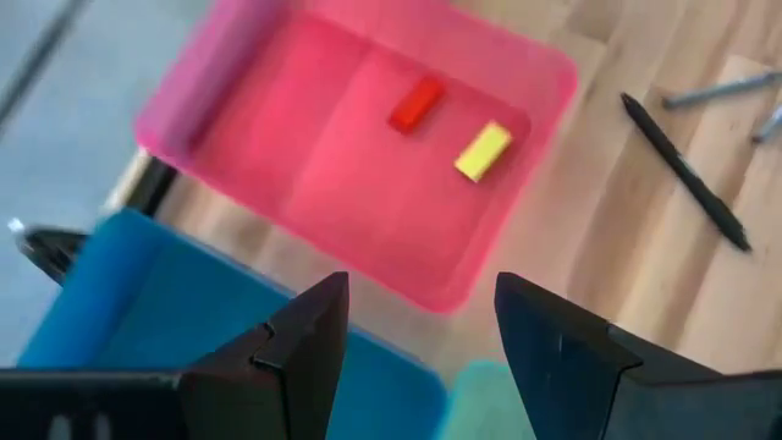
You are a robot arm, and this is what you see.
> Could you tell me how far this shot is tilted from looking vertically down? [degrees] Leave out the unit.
12
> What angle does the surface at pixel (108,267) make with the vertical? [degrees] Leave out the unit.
7
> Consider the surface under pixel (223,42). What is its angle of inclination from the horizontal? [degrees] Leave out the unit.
87
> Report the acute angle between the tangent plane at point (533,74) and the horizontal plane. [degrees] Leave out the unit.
89
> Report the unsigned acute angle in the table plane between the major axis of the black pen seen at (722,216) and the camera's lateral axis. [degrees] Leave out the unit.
60
